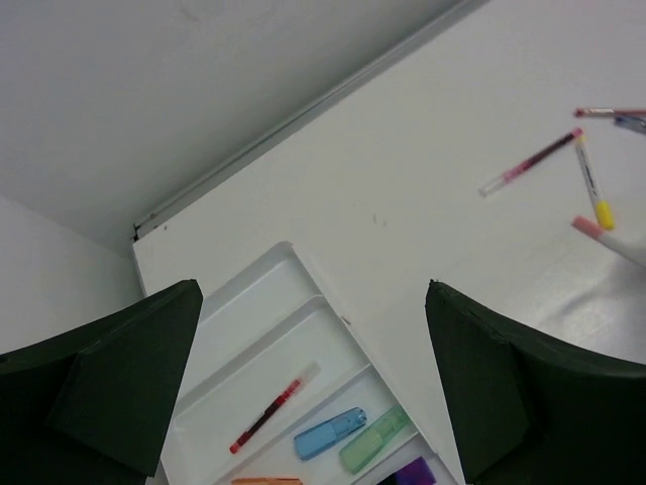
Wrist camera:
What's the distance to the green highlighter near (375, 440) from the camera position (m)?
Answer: 0.407 m
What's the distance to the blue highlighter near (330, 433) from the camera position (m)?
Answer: 0.423 m
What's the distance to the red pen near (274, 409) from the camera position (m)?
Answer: 0.460 m
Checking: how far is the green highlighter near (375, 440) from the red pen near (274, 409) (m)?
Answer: 0.125 m
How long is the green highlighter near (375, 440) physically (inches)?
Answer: 3.4 in
